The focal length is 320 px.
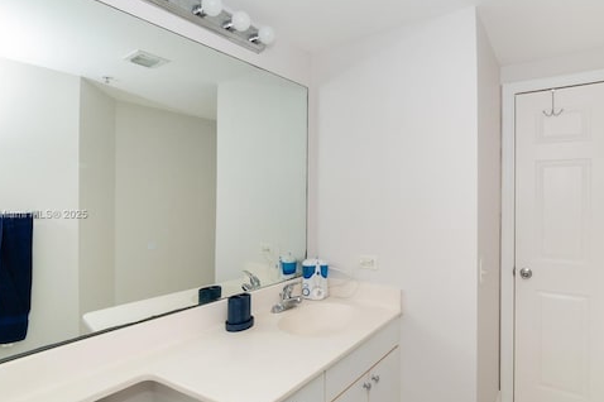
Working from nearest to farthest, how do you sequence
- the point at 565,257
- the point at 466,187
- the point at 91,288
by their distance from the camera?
the point at 91,288 → the point at 466,187 → the point at 565,257

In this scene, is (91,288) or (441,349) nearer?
(91,288)

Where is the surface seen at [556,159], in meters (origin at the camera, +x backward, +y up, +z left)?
(-1.92, 0.26, -1.63)

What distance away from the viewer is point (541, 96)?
198cm

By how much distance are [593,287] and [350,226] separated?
1537mm

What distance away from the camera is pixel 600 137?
1.78 metres

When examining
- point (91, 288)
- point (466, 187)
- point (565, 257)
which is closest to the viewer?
point (91, 288)

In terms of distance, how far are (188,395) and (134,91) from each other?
3.66ft

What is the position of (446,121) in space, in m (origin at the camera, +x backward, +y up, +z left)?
(-1.55, 0.39, -0.72)

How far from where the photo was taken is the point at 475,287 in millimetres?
1449

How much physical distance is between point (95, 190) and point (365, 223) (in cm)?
126

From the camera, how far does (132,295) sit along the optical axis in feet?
4.17

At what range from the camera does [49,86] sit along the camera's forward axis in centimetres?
113

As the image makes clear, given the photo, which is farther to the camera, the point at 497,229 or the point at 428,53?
the point at 497,229

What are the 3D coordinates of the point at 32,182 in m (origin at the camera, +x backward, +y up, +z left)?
(-1.08, 0.05, 0.82)

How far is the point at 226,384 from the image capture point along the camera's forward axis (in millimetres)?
1001

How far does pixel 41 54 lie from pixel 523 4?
1.97 m

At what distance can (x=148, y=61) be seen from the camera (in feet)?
4.48

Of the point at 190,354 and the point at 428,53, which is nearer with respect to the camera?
the point at 190,354

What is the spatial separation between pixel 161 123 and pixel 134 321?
784 mm

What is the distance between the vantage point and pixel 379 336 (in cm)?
149

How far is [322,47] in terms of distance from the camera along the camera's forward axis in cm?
199

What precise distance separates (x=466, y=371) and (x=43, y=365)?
1670mm
